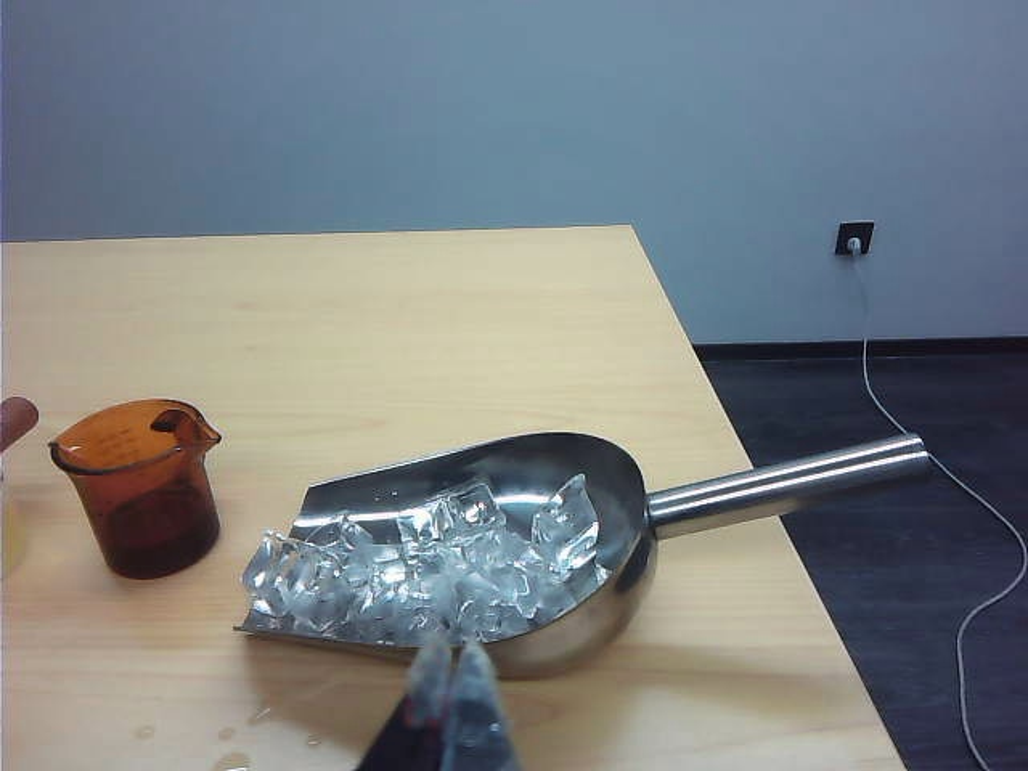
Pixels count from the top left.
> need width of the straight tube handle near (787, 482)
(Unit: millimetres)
17mm.
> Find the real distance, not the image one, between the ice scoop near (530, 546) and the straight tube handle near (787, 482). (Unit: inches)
4.1in.
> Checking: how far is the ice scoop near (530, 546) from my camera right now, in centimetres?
30.2cm.
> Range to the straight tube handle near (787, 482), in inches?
10.7in.
